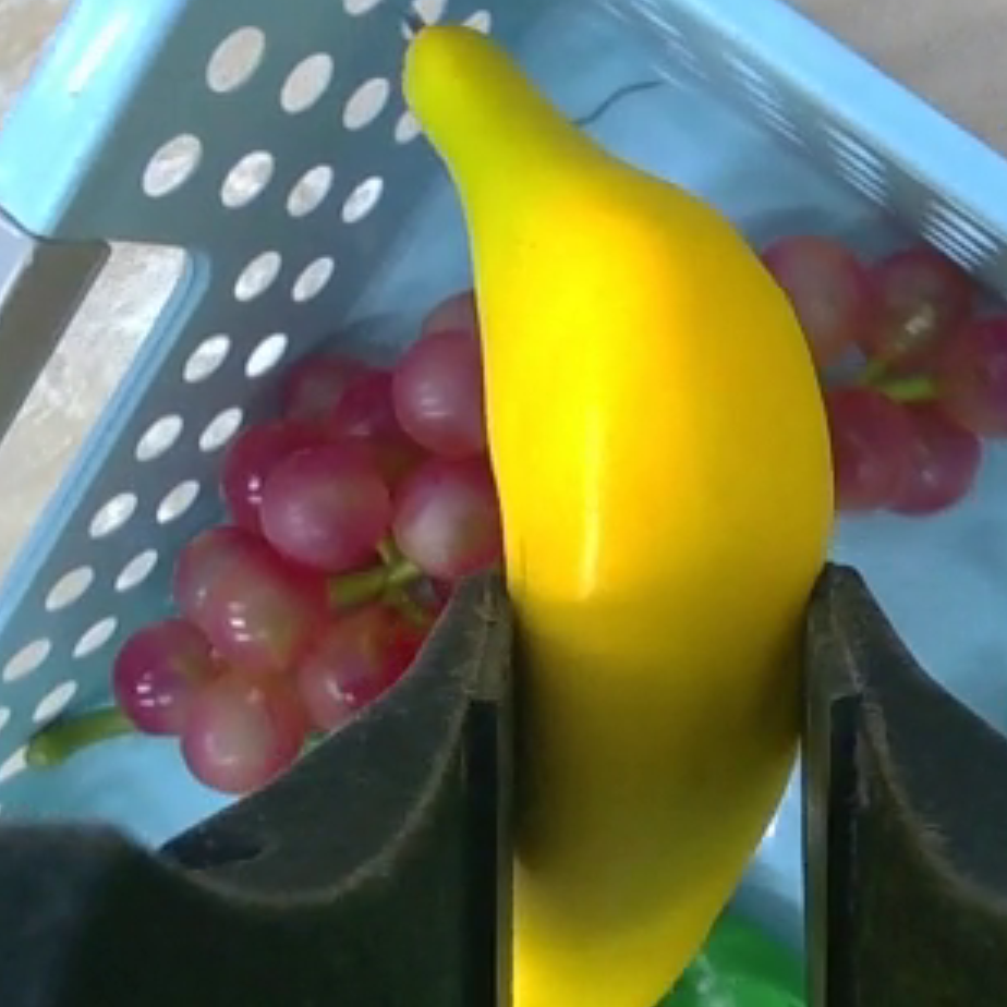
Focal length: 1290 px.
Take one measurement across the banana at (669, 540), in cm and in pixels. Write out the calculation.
Actual span ≈ 3.4 cm
Opposite edges: (504, 558), (833, 523)
Span in pixels = √((833 - 504)² + (558 - 523)²) = 331 px
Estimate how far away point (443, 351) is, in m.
0.185
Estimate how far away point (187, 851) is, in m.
0.073
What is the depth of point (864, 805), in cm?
9.8
